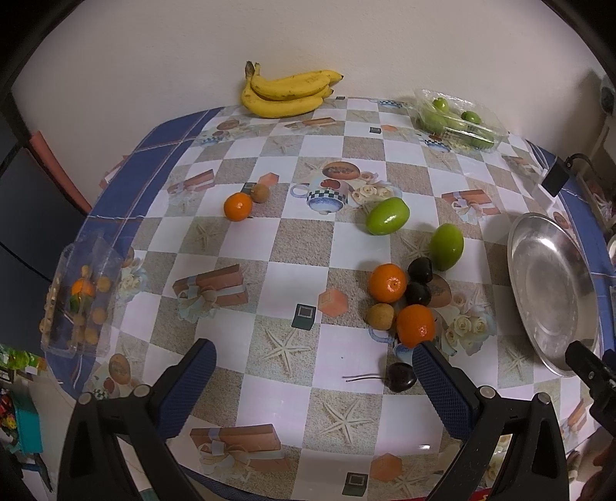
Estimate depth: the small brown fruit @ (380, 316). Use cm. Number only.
20.6
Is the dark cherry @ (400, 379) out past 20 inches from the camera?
nope
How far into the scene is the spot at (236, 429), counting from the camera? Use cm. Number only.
18.5
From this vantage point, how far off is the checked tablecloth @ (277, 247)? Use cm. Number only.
27.1
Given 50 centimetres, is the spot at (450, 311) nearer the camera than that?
yep
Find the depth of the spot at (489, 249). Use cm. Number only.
24.5
